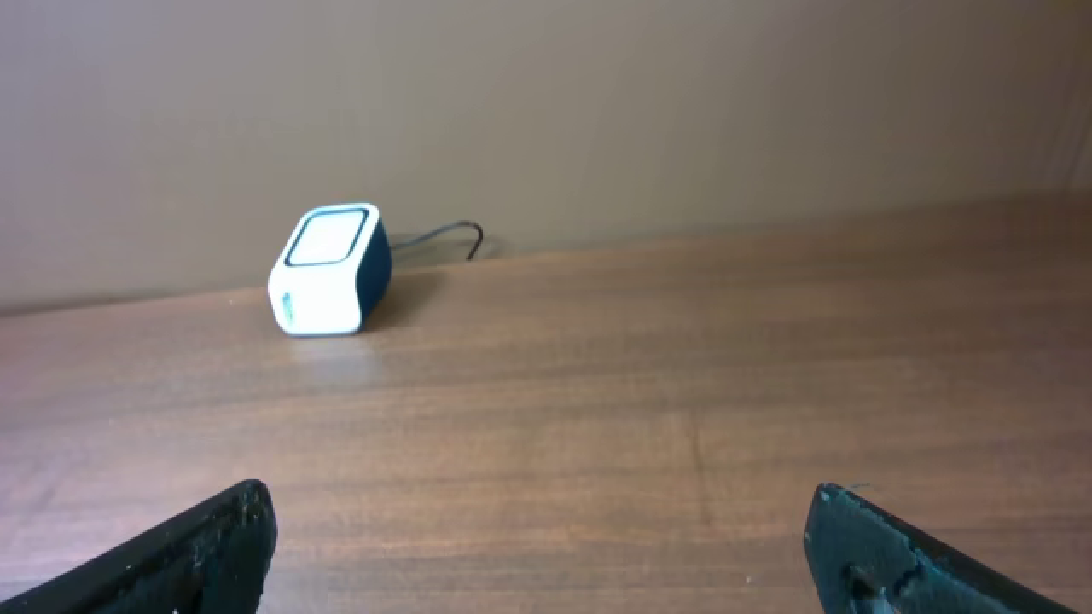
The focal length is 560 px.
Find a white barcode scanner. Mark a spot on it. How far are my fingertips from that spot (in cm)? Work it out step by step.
Where the fingertips would meet: at (539, 508), depth ≈ 9.5 cm
White barcode scanner: at (331, 270), depth ≈ 50.2 cm
Ahead = object depth - fingertip depth = 50.2 - 9.5 = 40.7 cm
Right of the fingertips ≈ -19.0 cm
Down from the fingertips ≈ -6.7 cm
Distance = sqrt(ahead^2 + right^2 + down^2) = sqrt(40.7^2 + (-19.0)^2 + (-6.7)^2) = 45.4 cm
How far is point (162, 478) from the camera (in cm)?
37.7
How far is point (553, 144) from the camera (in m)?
0.578
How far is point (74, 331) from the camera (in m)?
0.614
